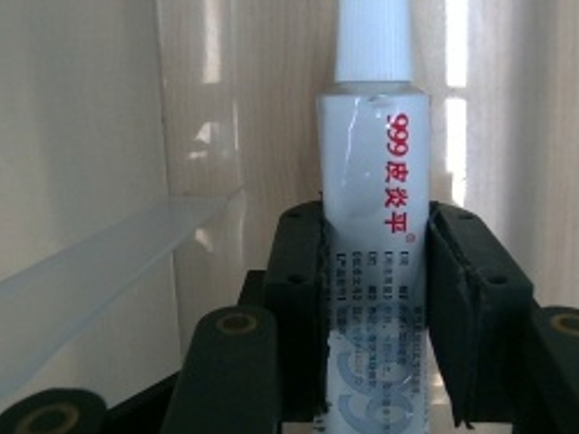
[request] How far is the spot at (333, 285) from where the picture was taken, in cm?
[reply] 9.5 cm
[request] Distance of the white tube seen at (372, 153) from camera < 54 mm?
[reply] No
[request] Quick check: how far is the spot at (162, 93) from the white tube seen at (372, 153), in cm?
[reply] 6.3 cm
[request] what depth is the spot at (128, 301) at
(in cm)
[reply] 14.1 cm
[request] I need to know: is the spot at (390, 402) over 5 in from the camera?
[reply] No
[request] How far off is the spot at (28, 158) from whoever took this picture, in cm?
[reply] 13.5 cm
